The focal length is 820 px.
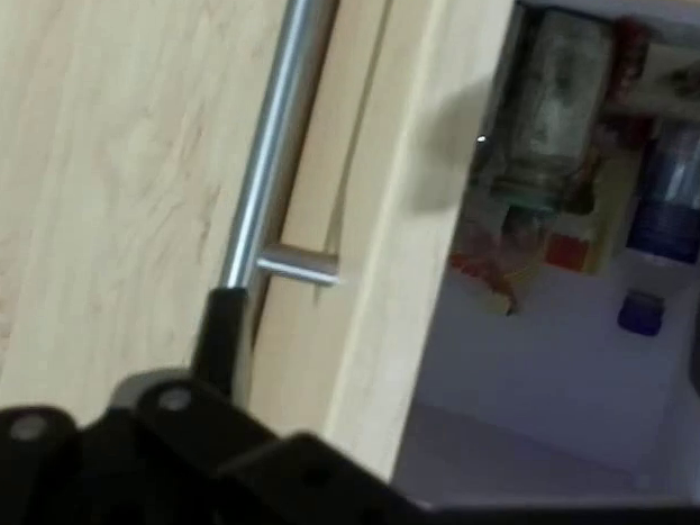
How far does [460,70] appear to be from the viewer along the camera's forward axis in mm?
404

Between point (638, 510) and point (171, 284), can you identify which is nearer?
point (638, 510)

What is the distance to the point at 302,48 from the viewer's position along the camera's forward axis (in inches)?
16.35

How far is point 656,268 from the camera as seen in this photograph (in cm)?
64.5

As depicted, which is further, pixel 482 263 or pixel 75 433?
pixel 482 263

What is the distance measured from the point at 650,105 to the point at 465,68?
6.31 inches

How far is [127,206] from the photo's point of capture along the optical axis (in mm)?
459

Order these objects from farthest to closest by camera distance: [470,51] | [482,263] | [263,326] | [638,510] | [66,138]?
[482,263]
[66,138]
[263,326]
[470,51]
[638,510]

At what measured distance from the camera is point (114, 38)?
1.510ft

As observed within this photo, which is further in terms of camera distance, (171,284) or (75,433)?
(171,284)

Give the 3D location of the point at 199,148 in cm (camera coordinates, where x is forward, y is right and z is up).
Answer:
(44.5, -8.2, 6.2)

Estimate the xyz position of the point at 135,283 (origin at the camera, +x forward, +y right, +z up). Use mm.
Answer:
(459, -121, -12)

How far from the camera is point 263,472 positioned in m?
0.092

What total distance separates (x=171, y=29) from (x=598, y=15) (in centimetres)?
23.3

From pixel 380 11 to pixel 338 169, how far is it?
0.082 metres

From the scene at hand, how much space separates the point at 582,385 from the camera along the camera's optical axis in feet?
2.206

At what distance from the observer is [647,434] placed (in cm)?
66.0

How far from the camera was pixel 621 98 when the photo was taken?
50.0 cm

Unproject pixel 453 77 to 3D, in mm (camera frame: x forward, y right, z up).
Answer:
(405, 51, 92)

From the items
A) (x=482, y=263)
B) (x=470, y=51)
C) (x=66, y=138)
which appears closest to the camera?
(x=470, y=51)

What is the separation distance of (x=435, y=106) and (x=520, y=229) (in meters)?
0.231

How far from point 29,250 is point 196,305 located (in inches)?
4.48

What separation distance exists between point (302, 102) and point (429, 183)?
0.080 metres
